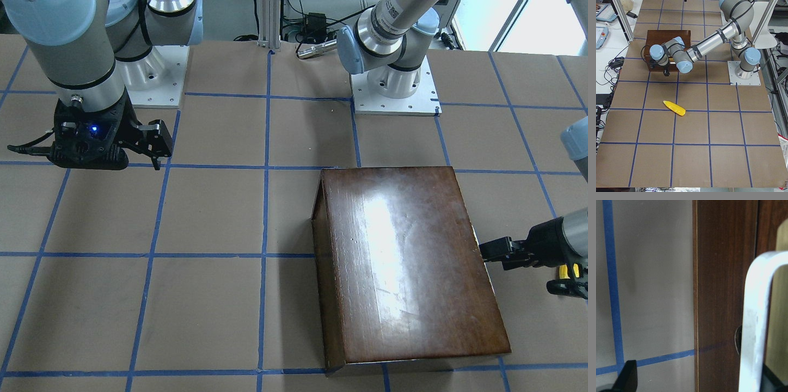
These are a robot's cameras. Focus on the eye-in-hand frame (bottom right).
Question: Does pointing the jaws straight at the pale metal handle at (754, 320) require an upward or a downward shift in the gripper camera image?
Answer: Up.

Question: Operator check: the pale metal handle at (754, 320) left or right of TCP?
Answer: Right.

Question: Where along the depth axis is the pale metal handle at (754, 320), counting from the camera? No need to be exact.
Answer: 11 cm.

